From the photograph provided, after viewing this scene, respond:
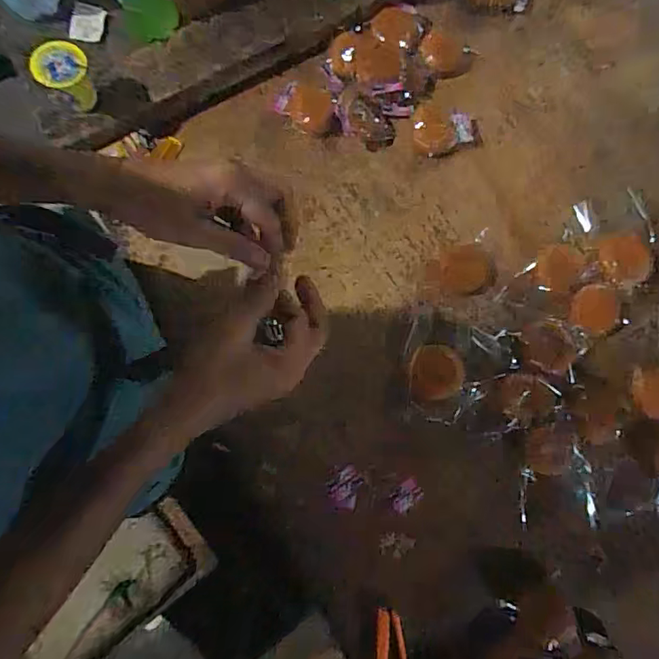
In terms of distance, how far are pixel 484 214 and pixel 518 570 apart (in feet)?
1.819

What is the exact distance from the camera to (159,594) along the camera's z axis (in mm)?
932

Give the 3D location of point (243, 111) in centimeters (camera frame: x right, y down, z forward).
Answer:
(-14.3, -37.1, 87.8)

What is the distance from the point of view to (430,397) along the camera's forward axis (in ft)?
2.610

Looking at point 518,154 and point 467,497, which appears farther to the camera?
point 518,154

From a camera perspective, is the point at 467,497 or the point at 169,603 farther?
the point at 169,603

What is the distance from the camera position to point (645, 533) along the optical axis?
0.723 meters

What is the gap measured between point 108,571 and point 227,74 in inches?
34.29

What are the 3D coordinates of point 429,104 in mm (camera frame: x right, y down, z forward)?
(176, -395, 878)

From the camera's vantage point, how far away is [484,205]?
85.1cm

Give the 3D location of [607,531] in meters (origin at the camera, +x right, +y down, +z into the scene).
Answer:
(0.404, 0.291, 0.724)

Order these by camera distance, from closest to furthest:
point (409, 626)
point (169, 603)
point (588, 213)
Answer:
1. point (409, 626)
2. point (588, 213)
3. point (169, 603)

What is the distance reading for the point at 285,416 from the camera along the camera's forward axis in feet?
2.677

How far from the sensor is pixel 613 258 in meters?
0.812

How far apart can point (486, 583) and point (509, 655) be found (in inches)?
3.55

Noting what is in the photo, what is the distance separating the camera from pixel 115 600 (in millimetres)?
923

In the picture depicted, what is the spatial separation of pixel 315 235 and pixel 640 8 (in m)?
0.764

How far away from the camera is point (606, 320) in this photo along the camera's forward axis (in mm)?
787

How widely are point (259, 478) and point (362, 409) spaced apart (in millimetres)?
185

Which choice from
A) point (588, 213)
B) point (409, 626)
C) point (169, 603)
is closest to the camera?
point (409, 626)

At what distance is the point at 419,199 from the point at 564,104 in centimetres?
34.6

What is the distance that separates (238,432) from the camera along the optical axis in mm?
810
